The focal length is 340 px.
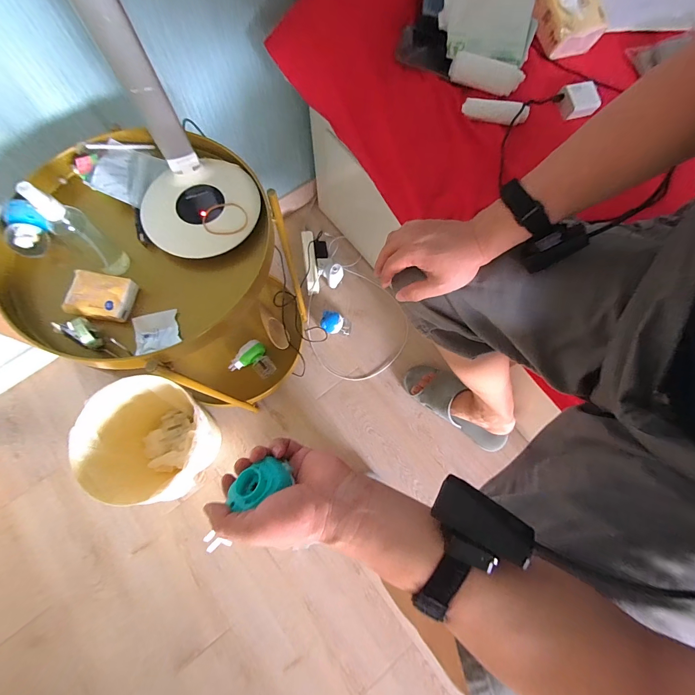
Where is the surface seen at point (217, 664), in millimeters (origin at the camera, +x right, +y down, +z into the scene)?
(-280, 681, 724)

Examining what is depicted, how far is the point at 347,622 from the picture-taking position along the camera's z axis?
762 mm

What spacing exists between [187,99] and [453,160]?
1.742ft

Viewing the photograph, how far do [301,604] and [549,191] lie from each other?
91.4 centimetres

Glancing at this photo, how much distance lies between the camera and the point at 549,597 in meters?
0.243

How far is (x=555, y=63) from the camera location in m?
0.623

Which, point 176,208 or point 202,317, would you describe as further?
point 202,317

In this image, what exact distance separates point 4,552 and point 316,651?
0.752 metres

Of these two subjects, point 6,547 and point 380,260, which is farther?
point 6,547

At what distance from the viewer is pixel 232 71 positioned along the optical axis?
67.3 cm

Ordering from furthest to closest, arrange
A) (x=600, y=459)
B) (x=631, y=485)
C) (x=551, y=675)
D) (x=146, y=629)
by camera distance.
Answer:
(x=146, y=629) > (x=600, y=459) > (x=631, y=485) > (x=551, y=675)

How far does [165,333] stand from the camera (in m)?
0.441

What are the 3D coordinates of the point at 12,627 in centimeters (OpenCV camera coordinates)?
(-71.9, 60.0, 72.4)

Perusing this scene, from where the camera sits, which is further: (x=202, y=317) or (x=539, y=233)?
(x=202, y=317)

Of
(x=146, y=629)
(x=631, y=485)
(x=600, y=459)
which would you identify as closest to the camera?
(x=631, y=485)

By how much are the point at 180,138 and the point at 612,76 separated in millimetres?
768

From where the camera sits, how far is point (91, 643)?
2.393ft

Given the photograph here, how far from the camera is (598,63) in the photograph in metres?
0.631

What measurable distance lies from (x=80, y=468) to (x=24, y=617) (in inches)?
16.69

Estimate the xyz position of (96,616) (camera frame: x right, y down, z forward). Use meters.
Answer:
(-0.549, 0.589, 0.738)

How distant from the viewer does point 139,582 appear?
760 mm

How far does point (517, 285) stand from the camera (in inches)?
17.64

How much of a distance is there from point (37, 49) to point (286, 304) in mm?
584
